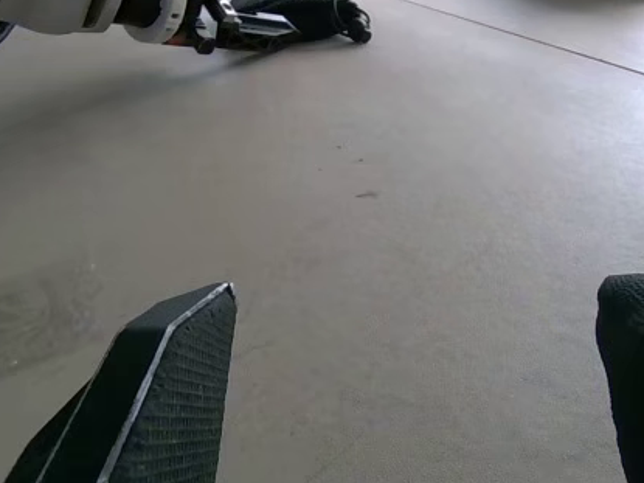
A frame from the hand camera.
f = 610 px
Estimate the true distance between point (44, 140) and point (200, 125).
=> approximately 3.4 inches
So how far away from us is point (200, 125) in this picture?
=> approximately 13.8 inches
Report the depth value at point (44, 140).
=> approximately 13.8 inches
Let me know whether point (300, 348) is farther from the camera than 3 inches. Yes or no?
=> yes
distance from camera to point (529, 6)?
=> approximately 19.8 inches
